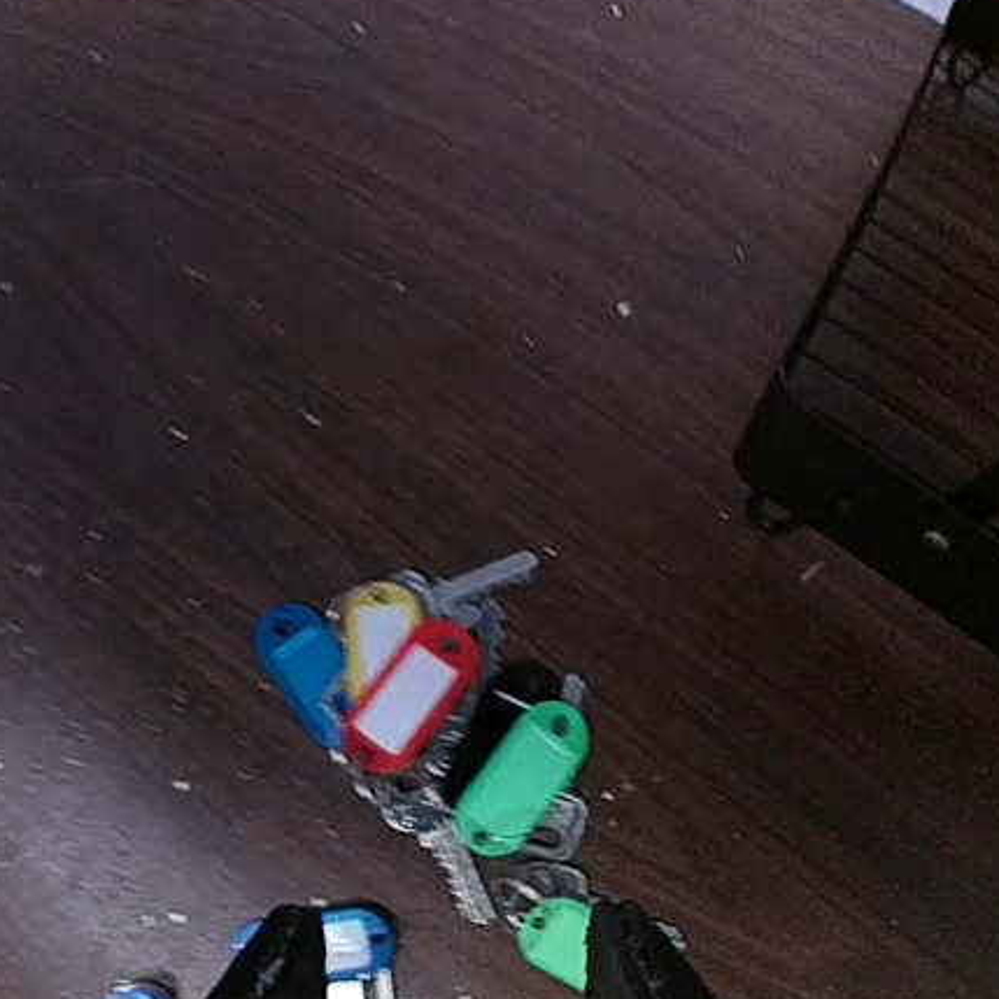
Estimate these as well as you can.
If the green-tagged key near (x=539, y=757) started tipping sideways toward the blue tag near (x=301, y=653), which side of the green-tagged key near (x=539, y=757), left or right as the camera sees it, would need a brace?
Left.
Pulling the blue tag near (x=301, y=653) to centre it in the picture: is the trailing edge its right or left side?
Left.
